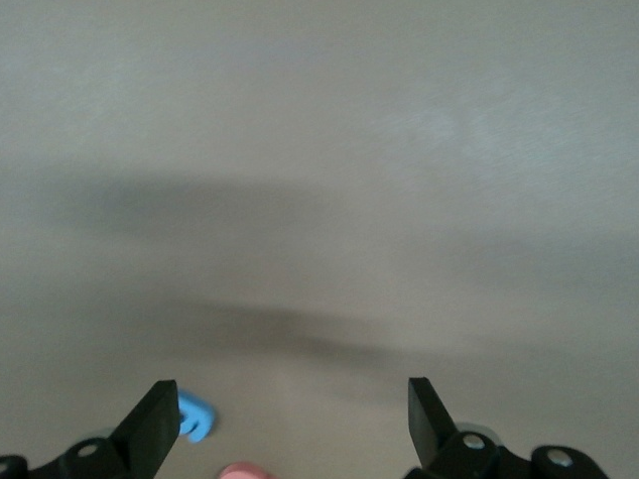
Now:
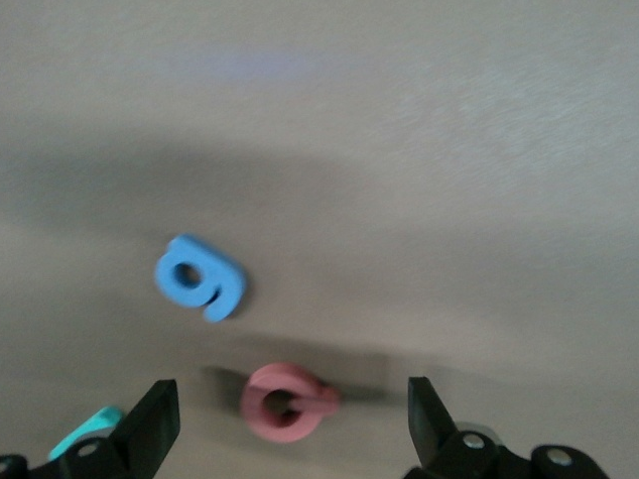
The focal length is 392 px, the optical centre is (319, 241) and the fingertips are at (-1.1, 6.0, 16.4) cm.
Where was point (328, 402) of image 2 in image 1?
out of view
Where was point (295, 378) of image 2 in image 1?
[250, 474]
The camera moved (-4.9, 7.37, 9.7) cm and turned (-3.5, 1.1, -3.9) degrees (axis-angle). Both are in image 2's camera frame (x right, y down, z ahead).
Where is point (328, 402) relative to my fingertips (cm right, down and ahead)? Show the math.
Same point in image 1: out of view, so can't triangulate
Estimated depth ≈ 15.7 cm
Right of the camera = (x − centre x) × depth ÷ focal length = (328 − 319) × 15.7 ÷ 392 = 0.4 cm
Down from the camera = (y − centre y) × depth ÷ focal length = (402 − 241) × 15.7 ÷ 392 = 6.4 cm
From the fingertips = (right, down, depth) − fingertips = (0.4, 6.4, 15.7) − (-1.1, 6.0, 16.4) = (1.5, 0.4, -0.7) cm
Between the fingers? yes
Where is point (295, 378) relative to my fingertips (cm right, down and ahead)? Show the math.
Same point in image 1: (250, 474)
Lens distortion: small
Corrected for the turn = (250, 474) rotated by (3.5, -1.1, 3.9) degrees = (230, 438)
Disparity in x = 230 − 295 = -65 px
Pixels from centre = 230 − 319 = -89 px
Depth = (focal length × move right − pixels from centre × move ahead) ÷ disparity = (392 × (-4.9) − (-89) × 9.7) ÷ (-65) = (-1920.8 − (-863.3)) ÷ (-65) = -1057.5 ÷ (-65) = 16.3 cm
Right of the camera = (x − centre x) × depth ÷ focal length = (295 − 319) × 16.3 ÷ 392 = -1.0 cm
Down from the camera = (y − centre y) × depth ÷ focal length = (378 − 241) × 16.3 ÷ 392 = 5.7 cm
From the fingertips = (right, down, depth) − fingertips = (-1.0, 5.7, 16.3) − (-1.1, 6.0, 16.4) = (0.1, -0.3, -0.1) cm
Between the fingers? yes
